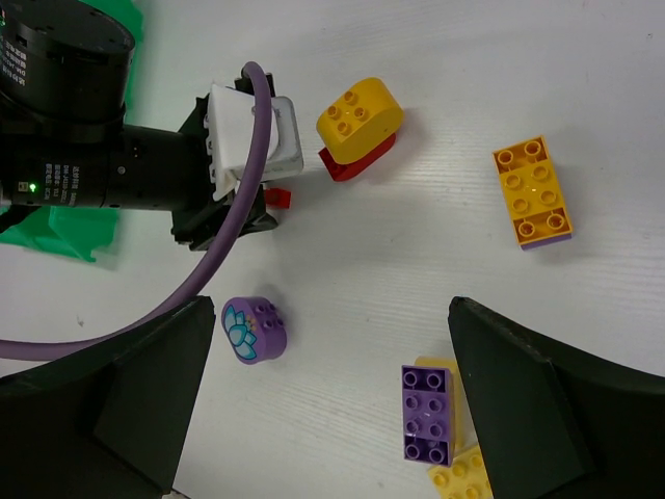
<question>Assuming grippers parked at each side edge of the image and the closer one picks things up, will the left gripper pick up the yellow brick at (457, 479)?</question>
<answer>no</answer>
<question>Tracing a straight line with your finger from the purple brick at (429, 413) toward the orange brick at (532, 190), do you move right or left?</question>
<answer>right</answer>
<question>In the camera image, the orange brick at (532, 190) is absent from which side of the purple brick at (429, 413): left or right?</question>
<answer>left</answer>
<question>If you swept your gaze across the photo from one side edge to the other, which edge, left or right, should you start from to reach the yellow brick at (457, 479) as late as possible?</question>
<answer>left</answer>
